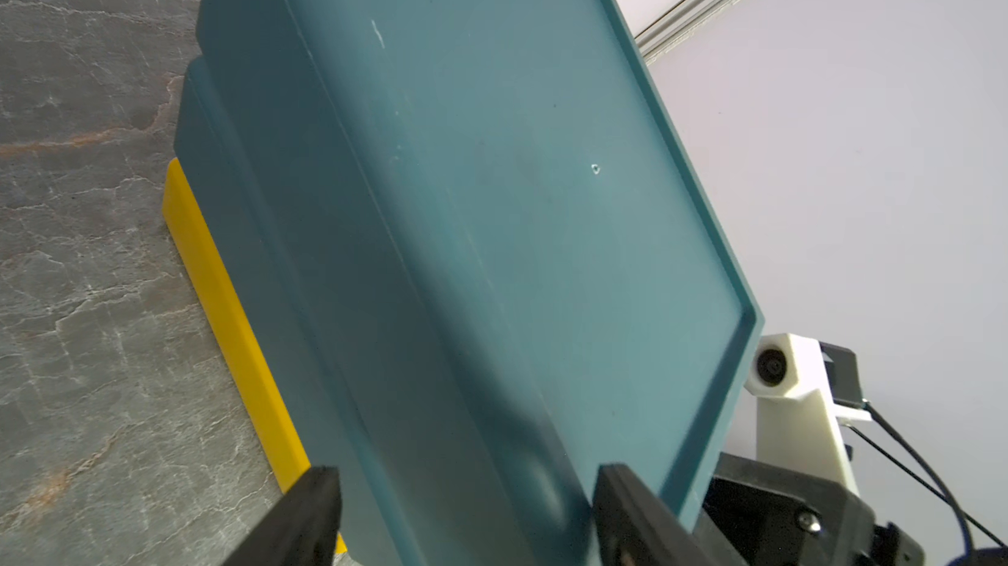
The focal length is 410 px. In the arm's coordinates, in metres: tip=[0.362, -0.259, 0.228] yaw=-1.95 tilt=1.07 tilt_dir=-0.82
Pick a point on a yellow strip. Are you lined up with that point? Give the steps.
Yellow strip: pixel (282, 455)
Going straight down, the gripper lands at: (460, 486)
Gap right in the image ≈ 0.012 m, ignoring height (the point only appears left of the landing spot because of the viewpoint)
Gap up in the image ≈ 0.010 m
Image right, in the arm's axes = (cos(yaw), sin(yaw)) = (cos(-1.95), sin(-1.95)) = (-0.370, -0.929)
Image up, in the arm's axes = (-sin(yaw), cos(yaw)) = (0.929, -0.370)
Move = gap right × image right + gap up × image up = 0.012 × (-0.370, -0.929) + 0.010 × (0.929, -0.370) = (0.005, -0.015) m
New position = tip + move = (0.362, -0.259) + (0.005, -0.015) = (0.367, -0.274) m
Length of the move = √(0.005² + (-0.015)²) = 0.016 m
Lined up (within 0.02 m)? 0.016 < 0.02, so yes
